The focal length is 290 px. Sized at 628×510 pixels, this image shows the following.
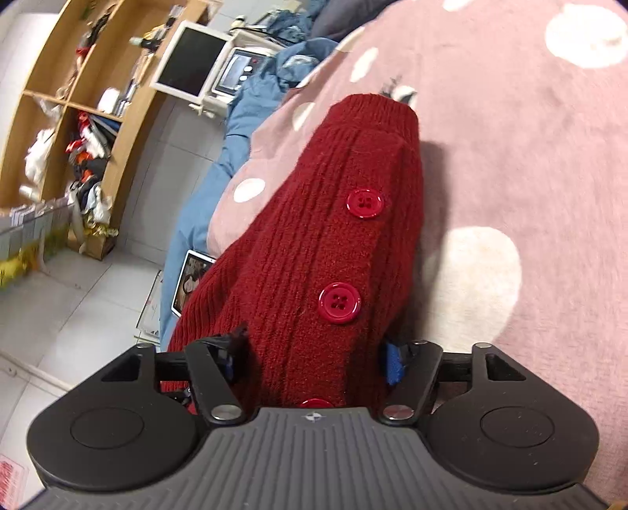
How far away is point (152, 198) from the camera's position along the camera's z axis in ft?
4.82

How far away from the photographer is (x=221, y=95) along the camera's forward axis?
104.5 centimetres

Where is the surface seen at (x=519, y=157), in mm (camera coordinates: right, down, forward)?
(106, -52, 119)

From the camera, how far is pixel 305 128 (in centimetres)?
48.4

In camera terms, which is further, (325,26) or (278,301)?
(325,26)

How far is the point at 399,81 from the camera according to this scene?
0.25 m

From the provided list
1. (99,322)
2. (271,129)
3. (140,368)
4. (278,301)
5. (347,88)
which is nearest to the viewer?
(140,368)

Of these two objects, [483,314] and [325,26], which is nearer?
[483,314]

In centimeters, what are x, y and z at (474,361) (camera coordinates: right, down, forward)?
(4.8, 3.2, 7.6)

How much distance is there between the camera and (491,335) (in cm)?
11.2

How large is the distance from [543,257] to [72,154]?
1658 mm

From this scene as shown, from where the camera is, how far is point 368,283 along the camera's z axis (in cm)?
11.1

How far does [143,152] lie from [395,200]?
5.442 ft

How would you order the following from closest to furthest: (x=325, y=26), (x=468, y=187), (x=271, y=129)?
(x=468, y=187), (x=271, y=129), (x=325, y=26)

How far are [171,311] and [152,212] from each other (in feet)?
3.65

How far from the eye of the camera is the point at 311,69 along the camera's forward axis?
623 mm

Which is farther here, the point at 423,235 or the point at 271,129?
the point at 271,129

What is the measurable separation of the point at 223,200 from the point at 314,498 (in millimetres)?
654

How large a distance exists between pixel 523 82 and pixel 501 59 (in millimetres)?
35

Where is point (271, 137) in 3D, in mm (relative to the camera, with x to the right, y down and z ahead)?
(-96, -264, 611)

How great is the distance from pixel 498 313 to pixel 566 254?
0.136 feet

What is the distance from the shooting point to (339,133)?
14.5 centimetres

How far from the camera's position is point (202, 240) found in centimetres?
64.0
